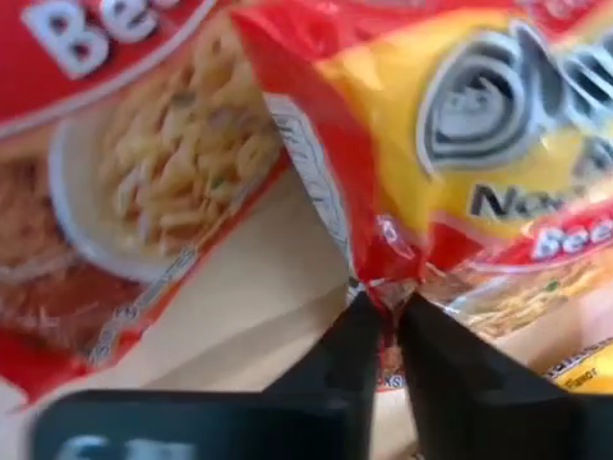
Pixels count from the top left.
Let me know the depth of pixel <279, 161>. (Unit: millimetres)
approx. 110 mm
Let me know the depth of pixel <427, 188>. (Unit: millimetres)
approx. 84 mm
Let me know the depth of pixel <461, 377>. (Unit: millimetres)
approx. 60 mm
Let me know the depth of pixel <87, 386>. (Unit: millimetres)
approx. 110 mm
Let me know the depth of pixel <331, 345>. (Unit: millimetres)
approx. 73 mm
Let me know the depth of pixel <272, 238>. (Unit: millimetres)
approx. 117 mm
